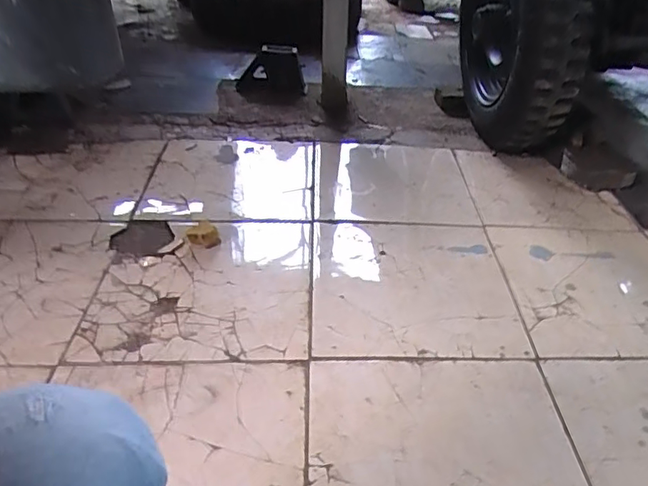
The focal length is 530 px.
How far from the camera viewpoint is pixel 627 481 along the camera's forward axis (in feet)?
2.416

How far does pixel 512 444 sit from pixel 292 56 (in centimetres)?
122.4

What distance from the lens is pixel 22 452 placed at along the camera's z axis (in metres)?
0.281

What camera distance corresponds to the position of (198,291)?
1030mm

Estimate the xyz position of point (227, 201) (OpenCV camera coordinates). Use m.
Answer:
(-0.224, -0.098, 1.264)

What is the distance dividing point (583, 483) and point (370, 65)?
1693 millimetres

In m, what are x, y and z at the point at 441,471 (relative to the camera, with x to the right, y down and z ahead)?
(0.168, 0.325, 0.746)

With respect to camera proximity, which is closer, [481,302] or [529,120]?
[481,302]

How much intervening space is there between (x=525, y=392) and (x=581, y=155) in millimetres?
832

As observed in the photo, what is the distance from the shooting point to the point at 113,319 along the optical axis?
96.8cm

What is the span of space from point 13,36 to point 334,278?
2.267 feet

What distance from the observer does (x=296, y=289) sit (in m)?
1.031

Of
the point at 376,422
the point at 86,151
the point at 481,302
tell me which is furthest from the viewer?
the point at 86,151

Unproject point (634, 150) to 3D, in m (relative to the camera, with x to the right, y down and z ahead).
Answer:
(0.926, -0.276, 1.516)

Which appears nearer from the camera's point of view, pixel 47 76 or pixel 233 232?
pixel 47 76

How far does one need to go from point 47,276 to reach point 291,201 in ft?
1.762

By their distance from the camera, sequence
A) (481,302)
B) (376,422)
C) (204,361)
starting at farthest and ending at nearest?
1. (481,302)
2. (204,361)
3. (376,422)

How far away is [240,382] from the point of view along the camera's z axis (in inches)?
34.30

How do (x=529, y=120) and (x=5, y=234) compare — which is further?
(x=529, y=120)

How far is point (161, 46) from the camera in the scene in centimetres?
175.6

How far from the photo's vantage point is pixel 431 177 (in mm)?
1423

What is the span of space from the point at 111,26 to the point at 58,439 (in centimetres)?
44.3

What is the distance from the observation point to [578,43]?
109.9cm
